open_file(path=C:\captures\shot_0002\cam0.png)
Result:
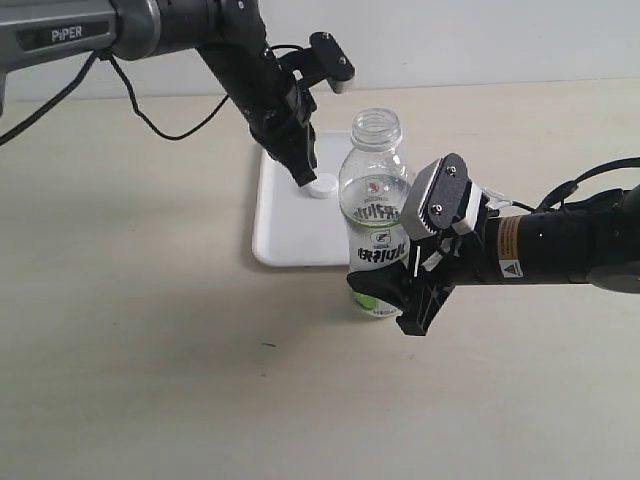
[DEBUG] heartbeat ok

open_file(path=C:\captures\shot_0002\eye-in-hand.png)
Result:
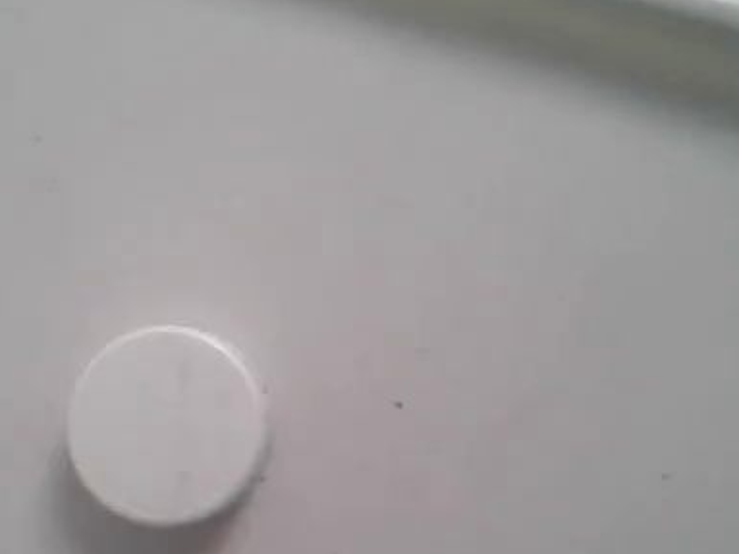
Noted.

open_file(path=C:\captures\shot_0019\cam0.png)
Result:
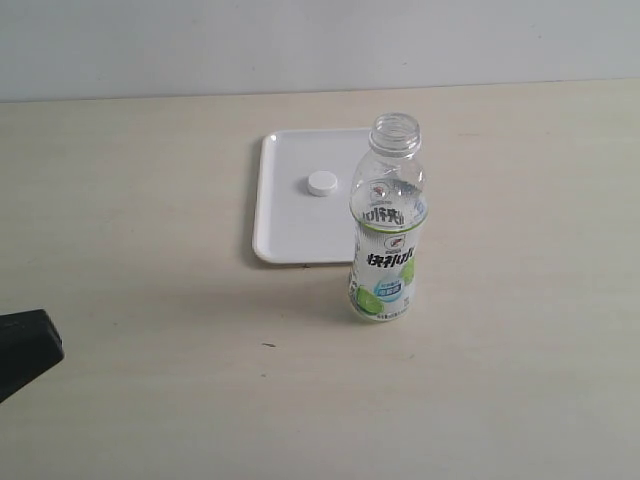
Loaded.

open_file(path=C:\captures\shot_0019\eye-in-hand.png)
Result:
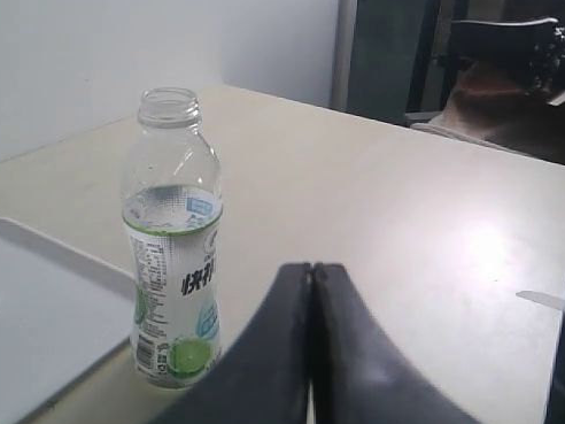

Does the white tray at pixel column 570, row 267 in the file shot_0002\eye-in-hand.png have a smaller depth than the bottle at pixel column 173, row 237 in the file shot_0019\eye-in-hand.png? yes
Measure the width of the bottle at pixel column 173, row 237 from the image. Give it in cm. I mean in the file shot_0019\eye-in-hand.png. around 5.8cm
